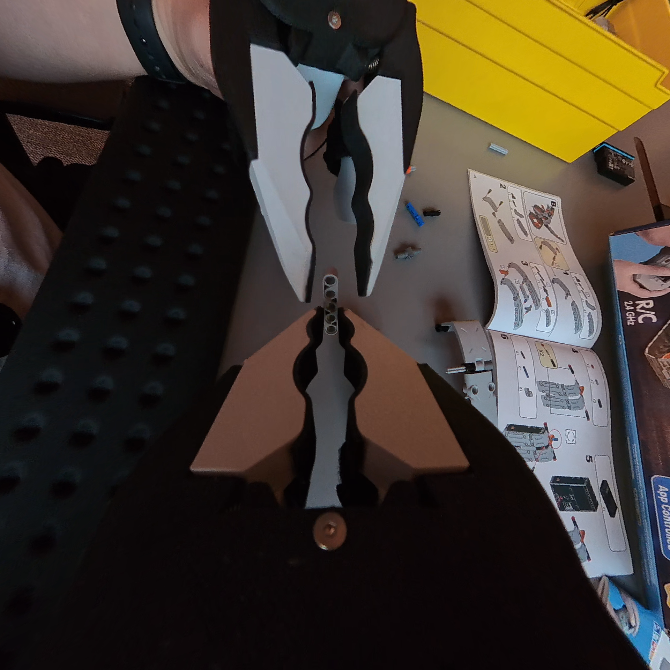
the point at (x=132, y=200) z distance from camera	17 centimetres
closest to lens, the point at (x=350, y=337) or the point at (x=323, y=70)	The point at (x=350, y=337)
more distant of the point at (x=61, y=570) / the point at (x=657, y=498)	The point at (x=657, y=498)
